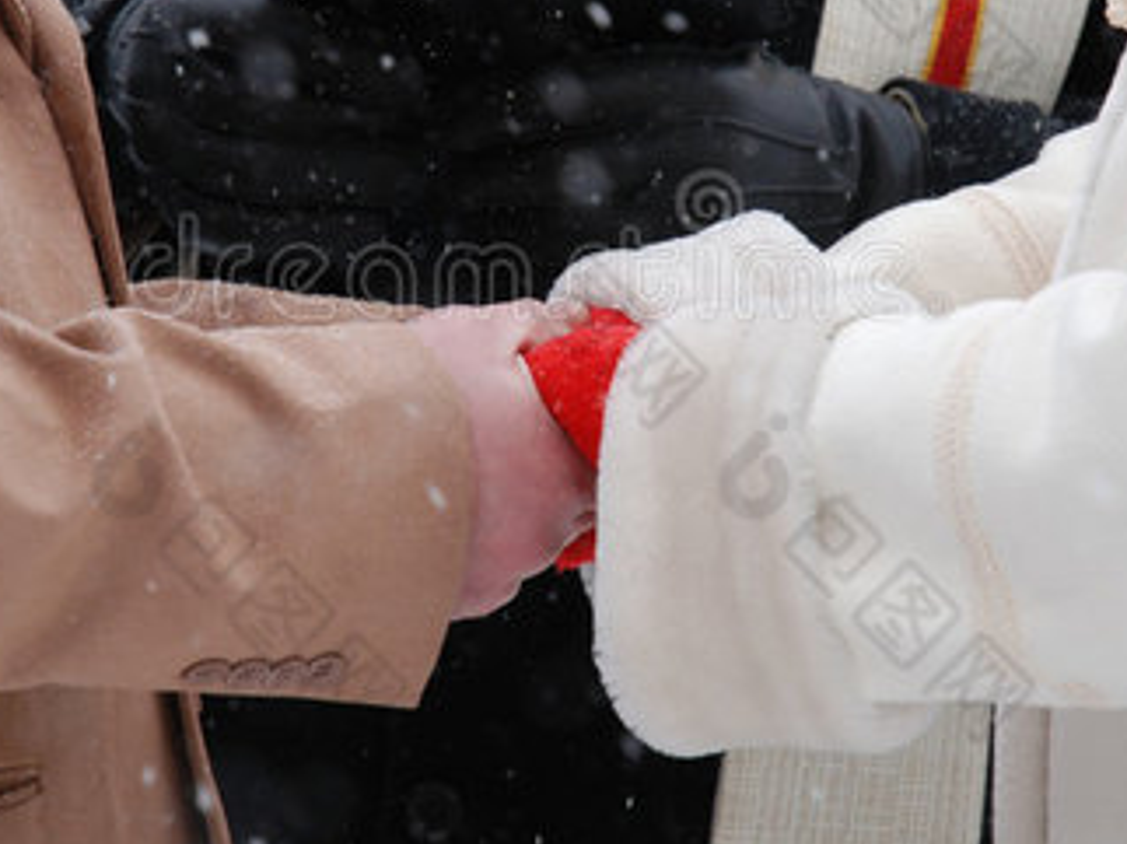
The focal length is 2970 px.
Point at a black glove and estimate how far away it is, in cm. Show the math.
Location: (666, 152)
Endpoints: (446, 166), (922, 138)
Size in the image = √((922 - 446)² + (166 - 138)²) = 477 px
Real size ≈ 18.5 cm
Depth = focal length × real size / size in the image = 2970 × 18.5 / 477 = 115.2 cm
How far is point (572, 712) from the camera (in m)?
1.242
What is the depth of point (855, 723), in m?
0.900
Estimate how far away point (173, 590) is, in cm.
88.4
